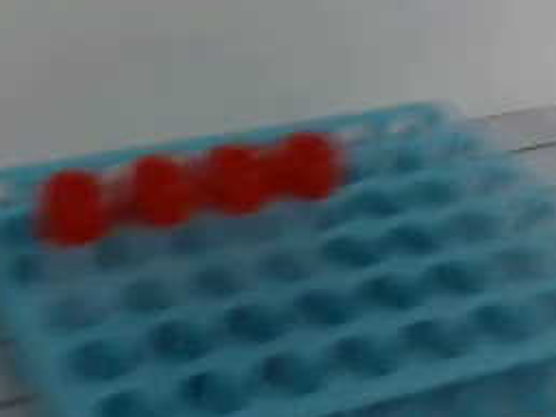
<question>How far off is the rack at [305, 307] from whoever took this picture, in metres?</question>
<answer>0.564 metres</answer>
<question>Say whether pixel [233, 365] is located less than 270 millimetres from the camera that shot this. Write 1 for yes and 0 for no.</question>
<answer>0</answer>
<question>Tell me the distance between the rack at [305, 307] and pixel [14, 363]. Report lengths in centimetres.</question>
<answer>14.0 centimetres</answer>
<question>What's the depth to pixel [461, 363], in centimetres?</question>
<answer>53.4 centimetres</answer>
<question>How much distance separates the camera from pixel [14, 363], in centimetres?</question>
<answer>59.9 centimetres</answer>
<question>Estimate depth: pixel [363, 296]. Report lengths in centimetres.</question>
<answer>57.4 centimetres</answer>
